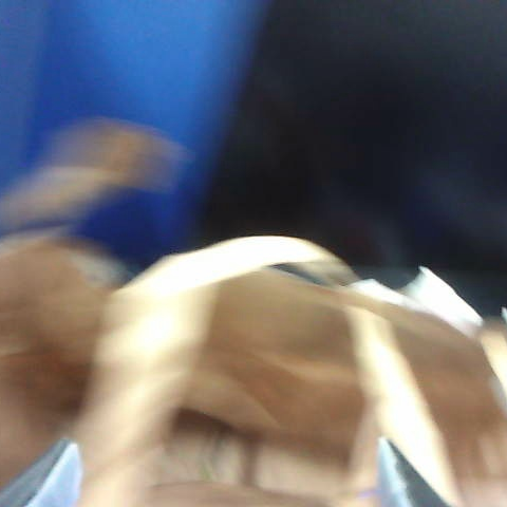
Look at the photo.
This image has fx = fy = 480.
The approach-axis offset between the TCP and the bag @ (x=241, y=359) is 18.1 cm.
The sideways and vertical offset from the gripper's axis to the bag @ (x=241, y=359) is 1.3 cm to the left and 13.7 cm down.
